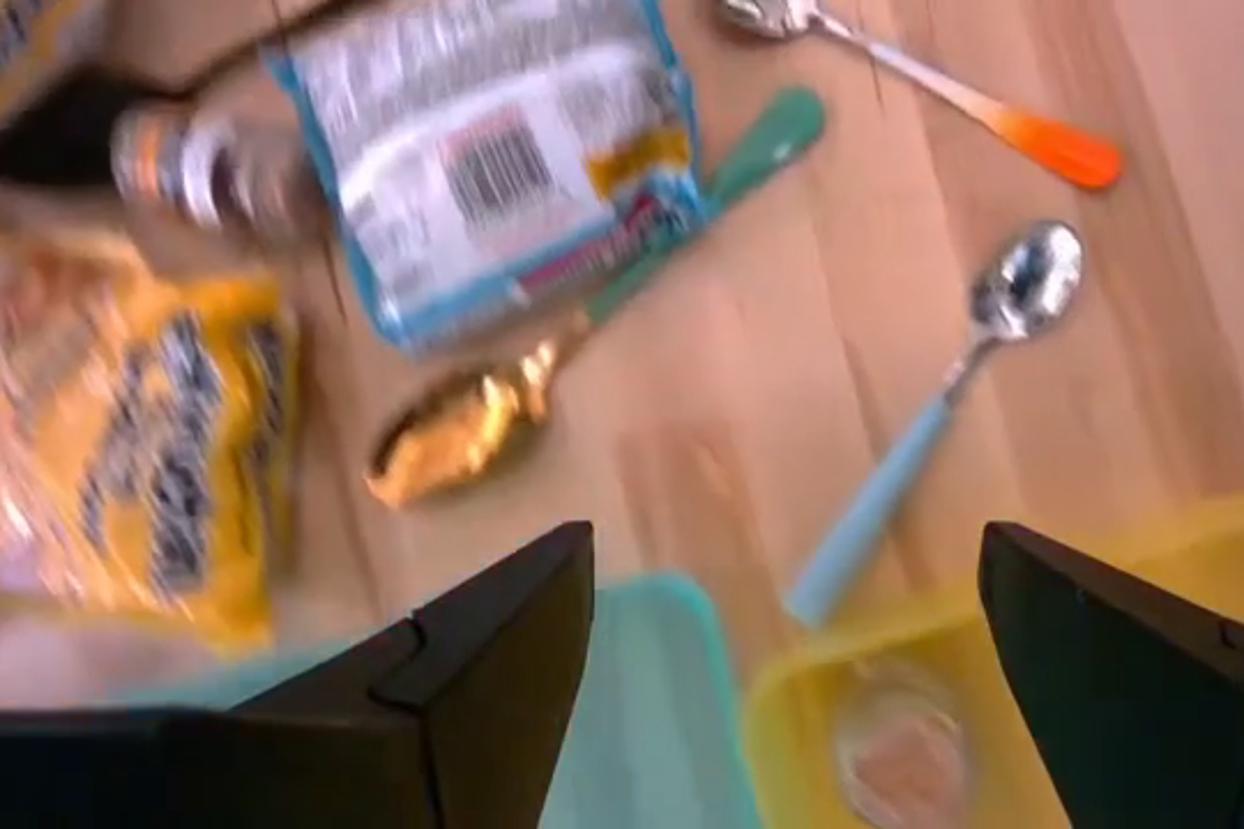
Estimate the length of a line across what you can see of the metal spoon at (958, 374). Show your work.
True span ≈ 15.7 cm
Endpoints: (786, 598), (1070, 230)
Span in the image = √((1070 - 786)² + (598 - 230)²) = 465 px
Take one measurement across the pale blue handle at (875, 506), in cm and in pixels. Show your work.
True span ≈ 9.0 cm
Endpoints: (797, 618), (948, 404)
Span in the image = √((948 - 797)² + (618 - 404)²) = 262 px
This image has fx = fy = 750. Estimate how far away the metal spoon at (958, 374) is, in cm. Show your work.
Distance = focal length × true span / span in the image = 750 × 15.7 / 465 = 25.3 cm
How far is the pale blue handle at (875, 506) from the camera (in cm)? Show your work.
Distance = focal length × true span / span in the image = 750 × 9.0 / 262 = 25.8 cm
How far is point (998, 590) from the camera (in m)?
0.100
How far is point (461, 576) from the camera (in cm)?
26.9
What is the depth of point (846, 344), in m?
0.261
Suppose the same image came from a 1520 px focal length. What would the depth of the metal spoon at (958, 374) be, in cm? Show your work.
Distance = focal length × true span / span in the image = 1520 × 15.7 / 465 = 51.3 cm
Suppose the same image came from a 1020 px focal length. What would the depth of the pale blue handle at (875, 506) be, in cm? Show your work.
Distance = focal length × true span / span in the image = 1020 × 9.0 / 262 = 35.0 cm
